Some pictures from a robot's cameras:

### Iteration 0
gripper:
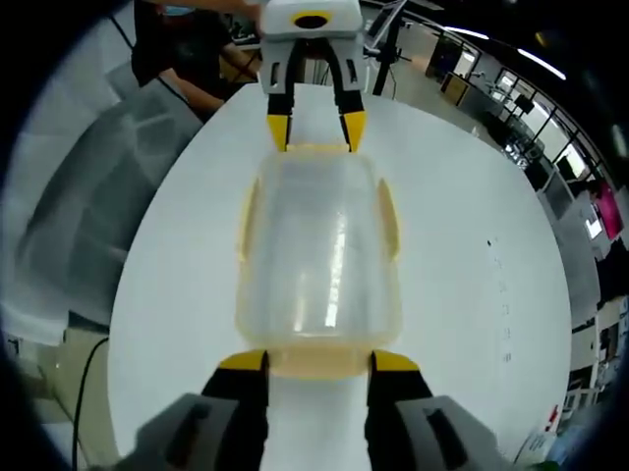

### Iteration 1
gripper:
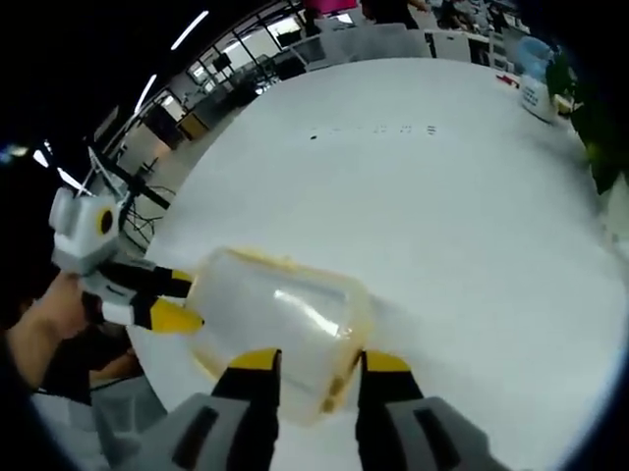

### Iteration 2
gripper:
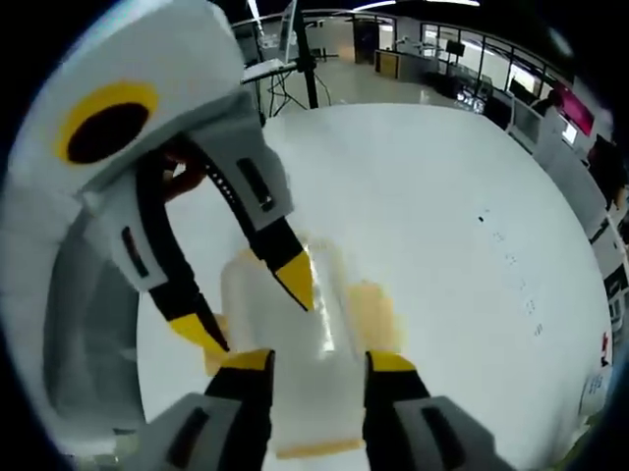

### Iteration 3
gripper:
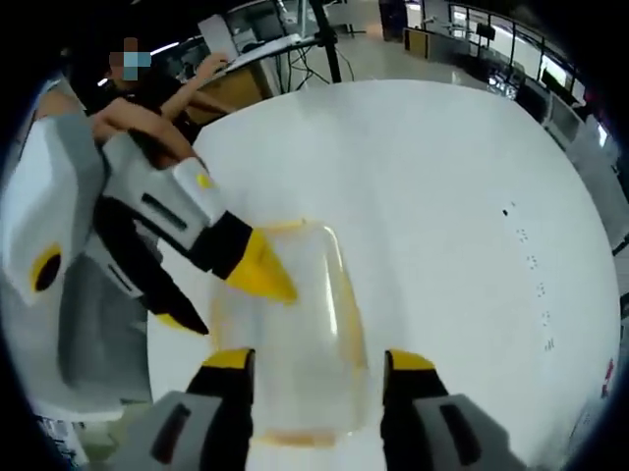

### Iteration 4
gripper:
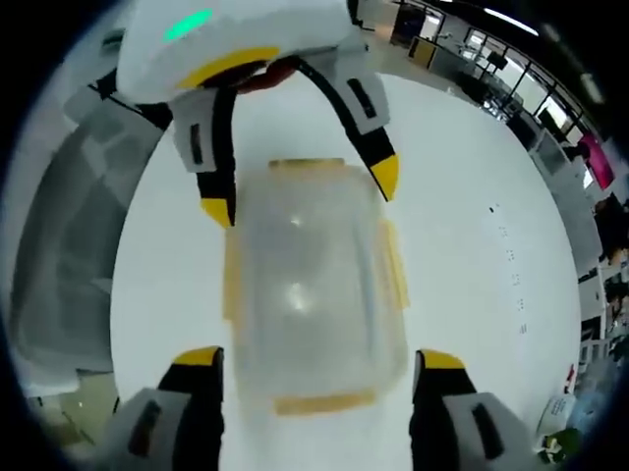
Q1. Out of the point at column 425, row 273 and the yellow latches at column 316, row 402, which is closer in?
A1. yellow latches at column 316, row 402

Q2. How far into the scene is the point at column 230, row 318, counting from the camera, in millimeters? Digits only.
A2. 179

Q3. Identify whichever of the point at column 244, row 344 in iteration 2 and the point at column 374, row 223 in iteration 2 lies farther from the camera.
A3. point at column 374, row 223 in iteration 2

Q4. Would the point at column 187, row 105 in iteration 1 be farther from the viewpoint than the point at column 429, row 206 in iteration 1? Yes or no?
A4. yes

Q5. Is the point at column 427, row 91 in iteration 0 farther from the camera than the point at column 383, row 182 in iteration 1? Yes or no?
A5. yes

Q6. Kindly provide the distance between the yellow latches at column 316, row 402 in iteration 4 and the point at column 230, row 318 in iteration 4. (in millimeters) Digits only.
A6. 116

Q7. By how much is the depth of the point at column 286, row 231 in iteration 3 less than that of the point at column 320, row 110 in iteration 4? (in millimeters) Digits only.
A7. 44

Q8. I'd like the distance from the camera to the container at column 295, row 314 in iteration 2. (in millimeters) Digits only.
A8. 221

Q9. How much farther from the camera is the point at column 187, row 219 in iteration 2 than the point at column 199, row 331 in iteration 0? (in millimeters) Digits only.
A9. 136

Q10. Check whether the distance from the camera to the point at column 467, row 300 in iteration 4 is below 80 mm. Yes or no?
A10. no

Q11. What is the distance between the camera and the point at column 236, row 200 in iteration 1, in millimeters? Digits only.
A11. 360

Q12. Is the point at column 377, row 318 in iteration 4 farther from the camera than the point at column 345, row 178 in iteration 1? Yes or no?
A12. no

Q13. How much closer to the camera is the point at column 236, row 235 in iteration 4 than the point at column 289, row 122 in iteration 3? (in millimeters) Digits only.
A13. 166

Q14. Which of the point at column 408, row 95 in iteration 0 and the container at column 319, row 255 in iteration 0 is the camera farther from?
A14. point at column 408, row 95 in iteration 0

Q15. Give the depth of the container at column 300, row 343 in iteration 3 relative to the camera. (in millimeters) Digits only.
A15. 200

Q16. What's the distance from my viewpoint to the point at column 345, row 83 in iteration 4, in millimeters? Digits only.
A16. 77

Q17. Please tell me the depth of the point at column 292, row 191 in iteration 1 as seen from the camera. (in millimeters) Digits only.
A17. 304

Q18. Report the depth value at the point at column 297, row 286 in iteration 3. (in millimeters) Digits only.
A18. 226

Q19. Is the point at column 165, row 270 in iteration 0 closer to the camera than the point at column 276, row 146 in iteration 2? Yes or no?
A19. yes

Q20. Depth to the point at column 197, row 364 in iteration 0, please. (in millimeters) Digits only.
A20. 169

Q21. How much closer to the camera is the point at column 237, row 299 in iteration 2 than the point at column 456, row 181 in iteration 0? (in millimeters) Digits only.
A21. 110

